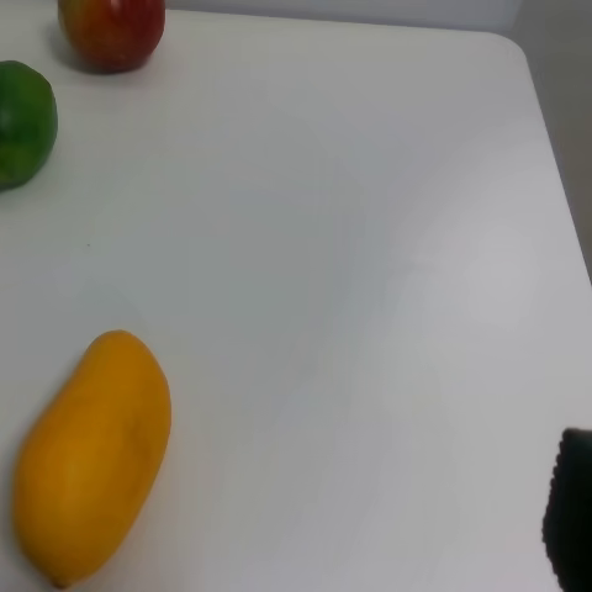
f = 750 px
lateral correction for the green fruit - Left: 12.7 centimeters.
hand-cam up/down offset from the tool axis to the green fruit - Up: 0.2 centimeters.
